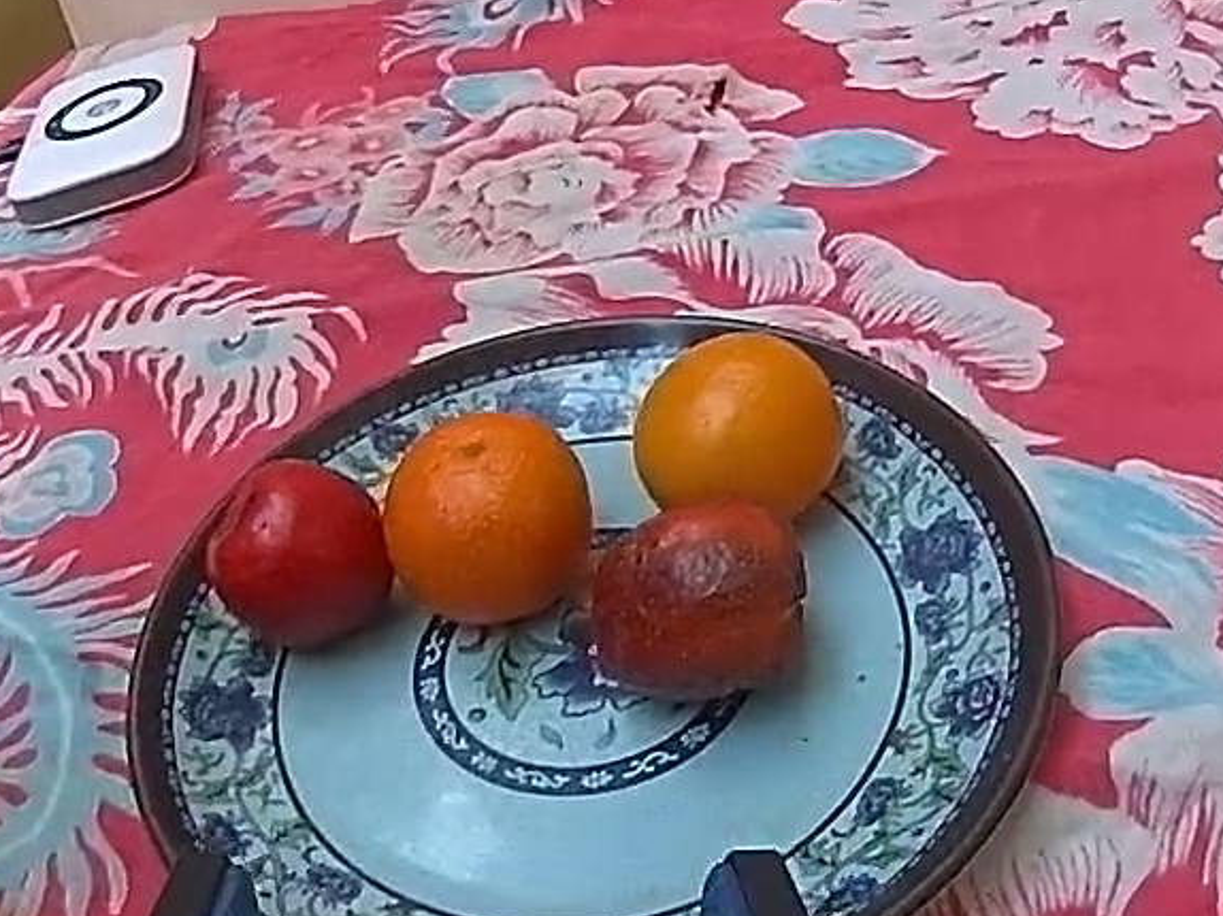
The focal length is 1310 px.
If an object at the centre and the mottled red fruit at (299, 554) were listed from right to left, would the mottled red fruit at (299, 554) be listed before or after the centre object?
After

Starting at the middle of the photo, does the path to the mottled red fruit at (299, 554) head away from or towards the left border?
Towards

